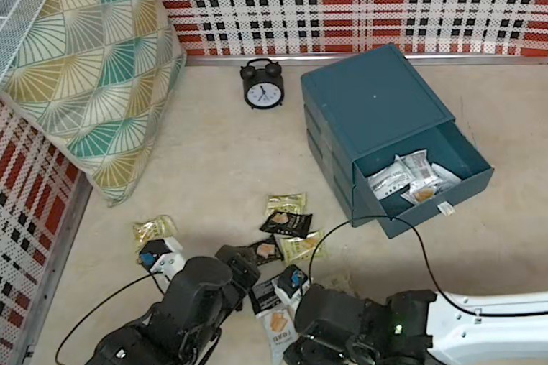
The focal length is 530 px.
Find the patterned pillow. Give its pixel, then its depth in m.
(96, 82), 0.873 m
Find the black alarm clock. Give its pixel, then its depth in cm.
(265, 86), 111.1 cm
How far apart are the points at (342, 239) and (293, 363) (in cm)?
29.4
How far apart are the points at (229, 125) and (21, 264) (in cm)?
44.4
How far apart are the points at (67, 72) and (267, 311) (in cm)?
49.5
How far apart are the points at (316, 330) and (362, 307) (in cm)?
5.8
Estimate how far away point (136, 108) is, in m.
0.958
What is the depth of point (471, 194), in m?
0.837
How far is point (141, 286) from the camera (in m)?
0.685
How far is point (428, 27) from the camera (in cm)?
125.9
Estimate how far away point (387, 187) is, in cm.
81.6
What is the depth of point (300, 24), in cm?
123.9
